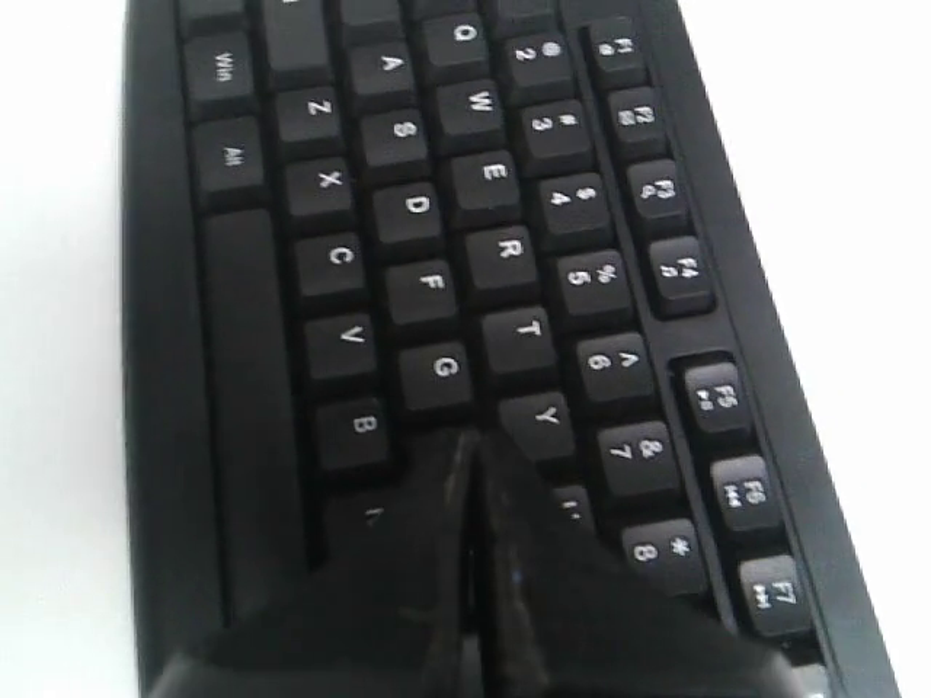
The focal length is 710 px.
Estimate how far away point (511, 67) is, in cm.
17.4
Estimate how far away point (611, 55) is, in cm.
17.4
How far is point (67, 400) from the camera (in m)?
0.17
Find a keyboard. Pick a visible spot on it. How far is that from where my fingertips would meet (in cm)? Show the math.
Where the fingertips would meet: pixel (473, 522), depth ≈ 12.0 cm
Keyboard: pixel (424, 218), depth ≈ 16.2 cm
Forward = object depth − fingertip depth = 16.2 − 12.0 = 4.2 cm
Right of the fingertips ≈ -1.1 cm
Down from the fingertips ≈ -5.7 cm
Distance = √(forward² + right² + down²) = √(4.2² + (-1.1)² + (-5.7)²) = 7.2 cm
